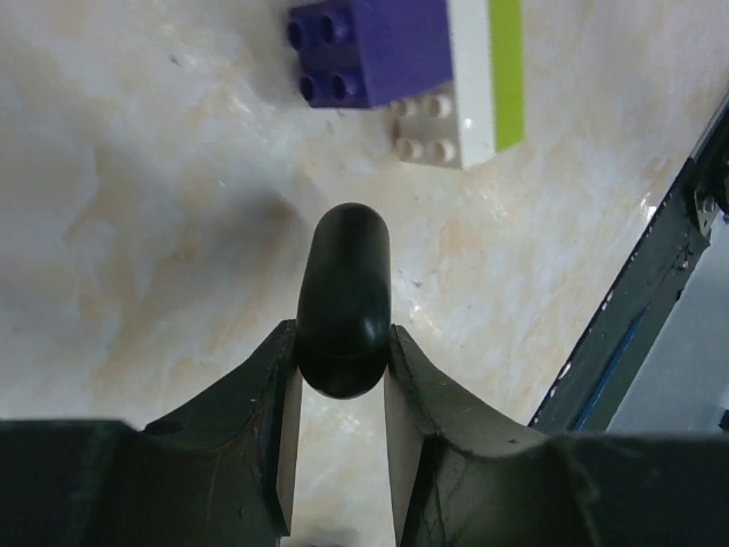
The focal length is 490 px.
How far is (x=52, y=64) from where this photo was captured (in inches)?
4.62

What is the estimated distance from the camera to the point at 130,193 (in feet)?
0.45

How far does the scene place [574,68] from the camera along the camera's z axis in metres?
0.27

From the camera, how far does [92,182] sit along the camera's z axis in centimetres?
13.0

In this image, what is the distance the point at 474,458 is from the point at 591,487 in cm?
1.4

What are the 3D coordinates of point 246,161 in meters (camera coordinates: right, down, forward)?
(-0.038, -0.036, 0.158)

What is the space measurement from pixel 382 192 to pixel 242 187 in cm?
6.3

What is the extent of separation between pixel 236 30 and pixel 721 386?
806mm

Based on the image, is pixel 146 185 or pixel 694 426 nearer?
pixel 146 185

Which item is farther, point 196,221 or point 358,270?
point 196,221

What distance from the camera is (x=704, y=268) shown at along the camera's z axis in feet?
1.64

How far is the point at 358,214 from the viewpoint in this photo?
0.475 feet

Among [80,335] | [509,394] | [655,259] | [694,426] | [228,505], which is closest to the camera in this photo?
[228,505]

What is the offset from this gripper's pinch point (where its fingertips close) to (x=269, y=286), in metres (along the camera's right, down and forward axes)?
(-0.027, -0.015, 0.028)

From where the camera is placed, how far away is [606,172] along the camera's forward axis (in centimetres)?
32.2

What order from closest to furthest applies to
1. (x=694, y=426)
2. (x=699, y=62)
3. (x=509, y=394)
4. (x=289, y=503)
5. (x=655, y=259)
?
(x=289, y=503), (x=509, y=394), (x=699, y=62), (x=655, y=259), (x=694, y=426)

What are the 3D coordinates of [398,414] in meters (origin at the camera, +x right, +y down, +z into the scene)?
(0.007, 0.029, 0.101)

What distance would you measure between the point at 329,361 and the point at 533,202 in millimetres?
199

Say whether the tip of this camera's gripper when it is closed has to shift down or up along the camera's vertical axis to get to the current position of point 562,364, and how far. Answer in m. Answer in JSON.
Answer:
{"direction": "down", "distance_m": 0.045}

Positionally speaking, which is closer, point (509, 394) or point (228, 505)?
point (228, 505)

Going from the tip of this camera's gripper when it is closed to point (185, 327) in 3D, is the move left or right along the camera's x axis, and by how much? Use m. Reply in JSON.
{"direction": "left", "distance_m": 0.052}

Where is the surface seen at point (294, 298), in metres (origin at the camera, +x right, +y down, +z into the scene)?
(-0.027, 0.009, 0.186)

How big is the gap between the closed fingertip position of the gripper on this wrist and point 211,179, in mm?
64

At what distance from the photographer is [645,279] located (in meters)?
0.41

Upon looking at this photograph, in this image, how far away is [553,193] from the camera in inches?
11.26

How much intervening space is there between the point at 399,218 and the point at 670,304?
0.36 meters

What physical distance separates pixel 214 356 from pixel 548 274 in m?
0.22
